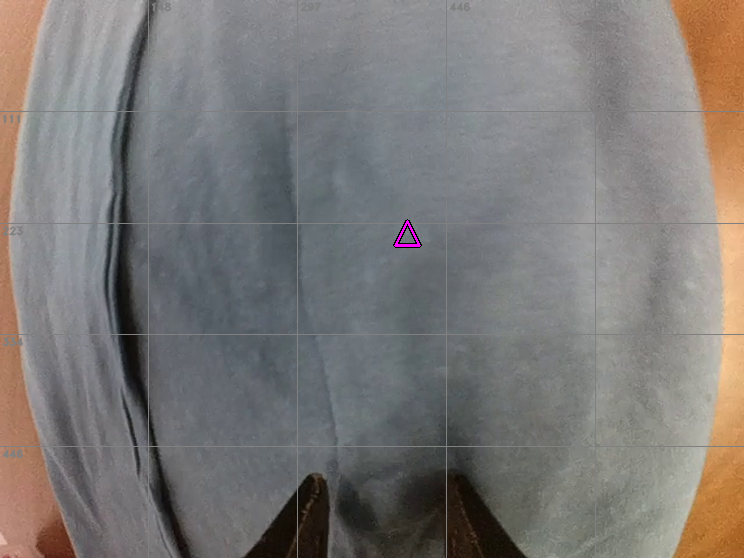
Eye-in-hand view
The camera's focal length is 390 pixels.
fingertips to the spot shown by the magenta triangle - 66 mm
